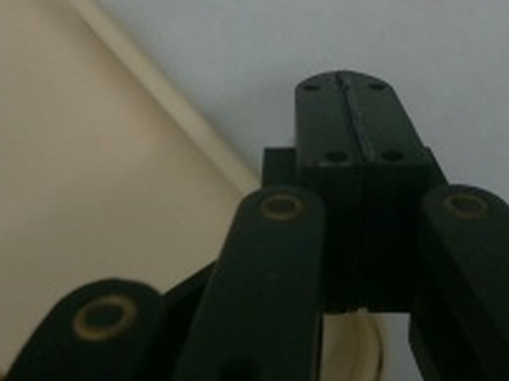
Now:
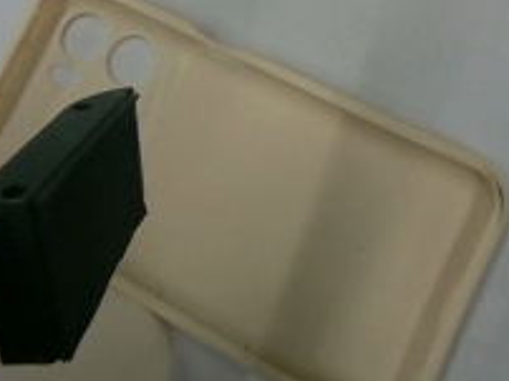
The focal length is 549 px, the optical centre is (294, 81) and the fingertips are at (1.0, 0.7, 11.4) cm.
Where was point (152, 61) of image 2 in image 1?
out of view
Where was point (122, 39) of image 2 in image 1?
out of view
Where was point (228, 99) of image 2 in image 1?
[25, 55]
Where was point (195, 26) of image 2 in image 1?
out of view
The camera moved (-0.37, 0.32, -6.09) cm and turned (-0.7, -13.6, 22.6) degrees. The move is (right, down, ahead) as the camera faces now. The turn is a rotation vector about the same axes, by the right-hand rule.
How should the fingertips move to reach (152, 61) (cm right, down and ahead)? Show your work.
Same point in image 1: out of view, so can't triangulate
Estimated depth ≈ 18.7 cm
Right of the camera = (x - centre x) × depth / focal length = (152 - 294) × 18.7 / 549 = -4.8 cm
Down from the camera = (y - centre y) × depth / focal length = (61 - 81) × 18.7 / 549 = -0.7 cm
From the fingertips = (right, down, depth) - fingertips = (-4.8, -0.7, 18.7) - (1.0, 0.7, 11.4) = (-5.8, -1.4, 7.3) cm
Would the fingertips close on that exact spot? no
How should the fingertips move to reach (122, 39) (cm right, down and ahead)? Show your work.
Same point in image 1: out of view, so can't triangulate
Estimated depth ≈ 19.1 cm
Right of the camera = (x - centre x) × depth / focal length = (122 - 294) × 19.1 / 549 = -6.0 cm
Down from the camera = (y - centre y) × depth / focal length = (39 - 81) × 19.1 / 549 = -1.5 cm
From the fingertips = (right, down, depth) - fingertips = (-6.0, -1.5, 19.1) - (1.0, 0.7, 11.4) = (-7.0, -2.2, 7.7) cm
Would the fingertips close on that exact spot? no
